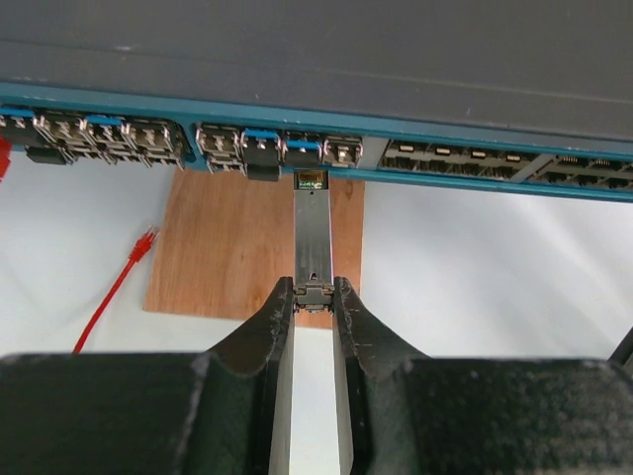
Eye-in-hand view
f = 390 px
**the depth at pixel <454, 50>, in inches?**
5.5 inches

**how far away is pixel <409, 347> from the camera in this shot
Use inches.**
3.2 inches

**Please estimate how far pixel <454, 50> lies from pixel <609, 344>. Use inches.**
18.3 inches

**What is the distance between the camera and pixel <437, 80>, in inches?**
5.3 inches

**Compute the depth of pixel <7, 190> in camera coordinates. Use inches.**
16.0 inches

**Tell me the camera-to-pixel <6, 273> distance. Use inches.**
15.1 inches

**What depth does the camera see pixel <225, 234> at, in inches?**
16.1 inches

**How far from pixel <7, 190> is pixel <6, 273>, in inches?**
3.6 inches

